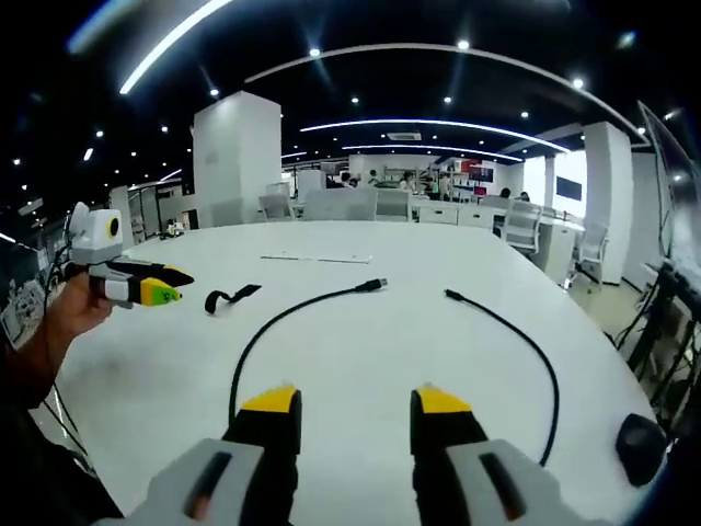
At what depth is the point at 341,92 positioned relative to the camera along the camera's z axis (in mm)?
3058

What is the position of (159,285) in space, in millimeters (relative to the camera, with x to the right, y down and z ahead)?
(-201, 8, 177)

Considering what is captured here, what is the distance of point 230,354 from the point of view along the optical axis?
0.229 metres

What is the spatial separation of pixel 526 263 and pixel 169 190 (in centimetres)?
731.9

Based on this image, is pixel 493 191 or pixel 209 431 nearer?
pixel 209 431

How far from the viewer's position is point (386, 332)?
272 mm

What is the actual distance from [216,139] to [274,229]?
2620mm

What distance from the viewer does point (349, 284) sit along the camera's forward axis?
15.98 inches

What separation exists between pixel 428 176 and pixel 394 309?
6.002 m

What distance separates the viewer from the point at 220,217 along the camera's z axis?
8.903 ft

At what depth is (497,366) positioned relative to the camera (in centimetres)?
19.6

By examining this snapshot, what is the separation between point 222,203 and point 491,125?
554.1 centimetres

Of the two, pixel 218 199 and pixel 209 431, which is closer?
pixel 209 431

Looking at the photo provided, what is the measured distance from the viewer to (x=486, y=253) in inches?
22.72

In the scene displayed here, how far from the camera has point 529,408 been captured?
0.137 metres

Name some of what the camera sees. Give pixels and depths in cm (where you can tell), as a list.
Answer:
- cable (274, 321)
- strap (231, 300): 34.5 cm

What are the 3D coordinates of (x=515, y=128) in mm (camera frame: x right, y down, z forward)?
(3755, -3463, 3494)
